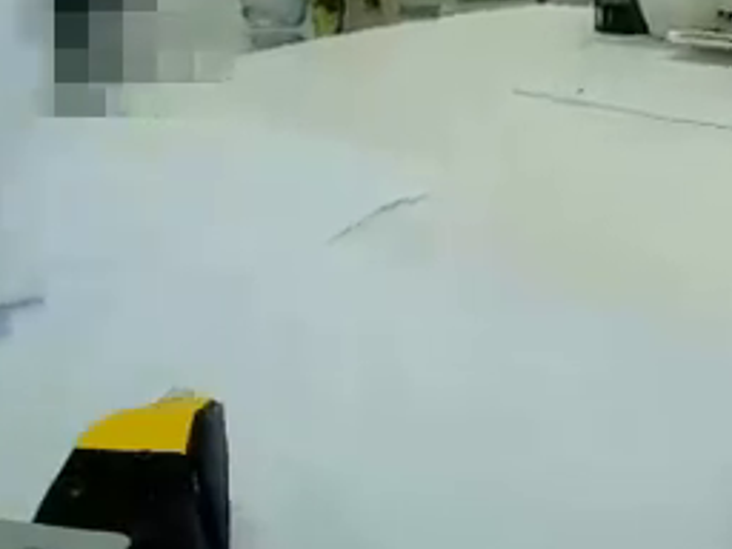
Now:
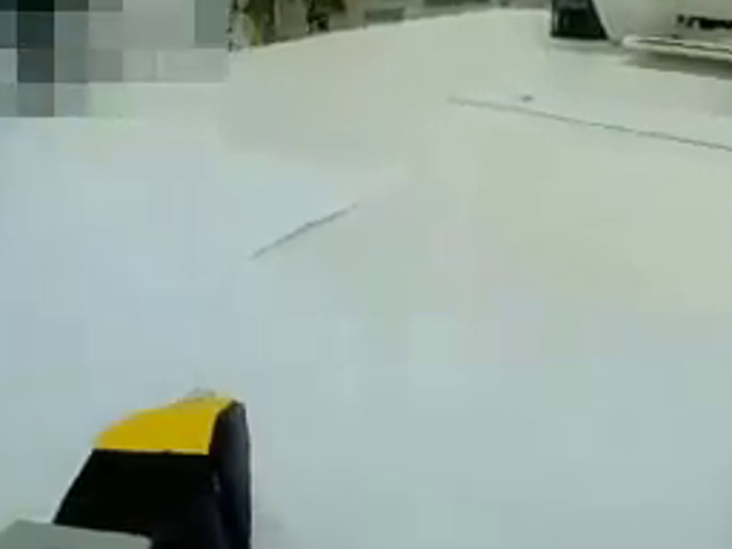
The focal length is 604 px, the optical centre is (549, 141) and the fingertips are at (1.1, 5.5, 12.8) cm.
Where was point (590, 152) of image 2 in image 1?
[633, 145]
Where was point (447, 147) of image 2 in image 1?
[493, 139]
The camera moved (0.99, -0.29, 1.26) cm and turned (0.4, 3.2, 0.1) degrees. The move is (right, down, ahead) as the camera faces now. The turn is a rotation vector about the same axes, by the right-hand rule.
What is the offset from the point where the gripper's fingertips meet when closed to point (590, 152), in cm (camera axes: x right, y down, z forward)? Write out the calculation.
Match in image 1: (633, 145)
Lens distortion: small
Corrected for the turn = (633, 145) rotated by (-0.4, -3.2, -0.1) degrees = (599, 149)
Shift in x = 599 - 590 = 9 px, too small to triangulate
Depth ≈ 33.9 cm
Right of the camera = (x - centre x) × depth / focal length = (590 - 549) × 33.9 / 604 = 2.3 cm
Down from the camera = (y - centre y) × depth / focal length = (152 - 141) × 33.9 / 604 = 0.6 cm
From the fingertips = (right, down, depth) - fingertips = (2.3, 0.6, 33.9) - (1.1, 5.5, 12.8) = (1.2, -4.9, 21.1) cm
If I closed now, would that point be between the fingertips? no
